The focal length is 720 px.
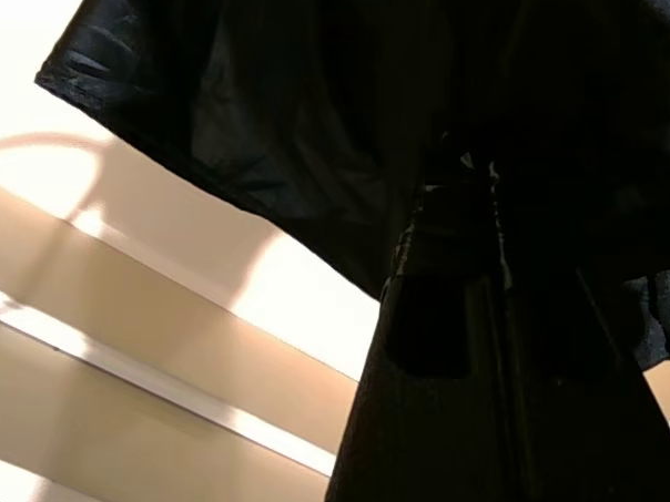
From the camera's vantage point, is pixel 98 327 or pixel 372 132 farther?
pixel 98 327

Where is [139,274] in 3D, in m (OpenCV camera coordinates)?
(-0.094, 0.010, 0.360)

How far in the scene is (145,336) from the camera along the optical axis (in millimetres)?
340

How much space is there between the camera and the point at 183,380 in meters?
0.338

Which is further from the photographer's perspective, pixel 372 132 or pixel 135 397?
pixel 135 397

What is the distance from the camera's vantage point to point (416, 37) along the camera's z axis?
128 mm

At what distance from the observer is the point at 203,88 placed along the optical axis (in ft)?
0.536

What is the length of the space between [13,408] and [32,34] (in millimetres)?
149

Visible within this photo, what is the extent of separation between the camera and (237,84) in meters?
0.159

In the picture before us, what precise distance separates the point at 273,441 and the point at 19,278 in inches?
5.34

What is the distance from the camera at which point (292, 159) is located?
159 mm

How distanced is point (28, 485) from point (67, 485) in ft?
0.041

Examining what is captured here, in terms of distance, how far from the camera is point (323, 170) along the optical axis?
157 millimetres

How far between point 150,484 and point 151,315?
8.2cm

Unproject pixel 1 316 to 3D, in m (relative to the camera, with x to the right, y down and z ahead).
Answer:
(-0.134, 0.025, 0.308)

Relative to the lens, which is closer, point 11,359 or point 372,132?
point 372,132

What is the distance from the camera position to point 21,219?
0.336m

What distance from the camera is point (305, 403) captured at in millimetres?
377

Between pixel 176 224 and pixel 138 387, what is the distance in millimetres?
77

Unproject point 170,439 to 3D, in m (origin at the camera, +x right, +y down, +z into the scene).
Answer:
(-0.069, 0.080, 0.324)

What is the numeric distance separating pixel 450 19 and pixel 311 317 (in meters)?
0.279
